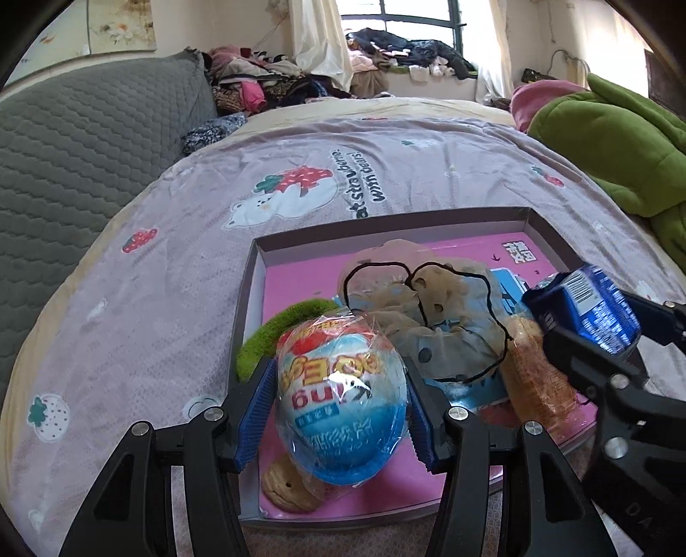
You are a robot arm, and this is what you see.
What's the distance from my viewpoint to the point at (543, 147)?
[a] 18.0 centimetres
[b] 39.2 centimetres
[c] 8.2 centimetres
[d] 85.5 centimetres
b

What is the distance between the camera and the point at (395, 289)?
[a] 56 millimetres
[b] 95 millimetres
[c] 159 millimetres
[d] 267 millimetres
c

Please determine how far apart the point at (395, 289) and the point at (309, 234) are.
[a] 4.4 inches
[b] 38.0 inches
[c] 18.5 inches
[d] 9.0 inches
a

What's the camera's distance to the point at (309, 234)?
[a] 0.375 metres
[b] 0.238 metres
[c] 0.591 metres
b

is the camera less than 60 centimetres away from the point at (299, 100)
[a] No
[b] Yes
a

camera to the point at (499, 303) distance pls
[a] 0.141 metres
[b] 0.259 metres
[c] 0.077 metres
a

